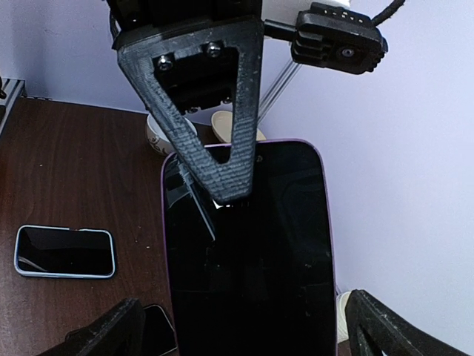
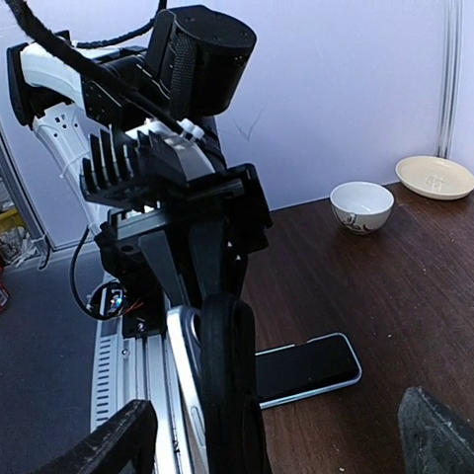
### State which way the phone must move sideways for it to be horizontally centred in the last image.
left

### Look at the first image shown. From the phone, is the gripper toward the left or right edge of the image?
right

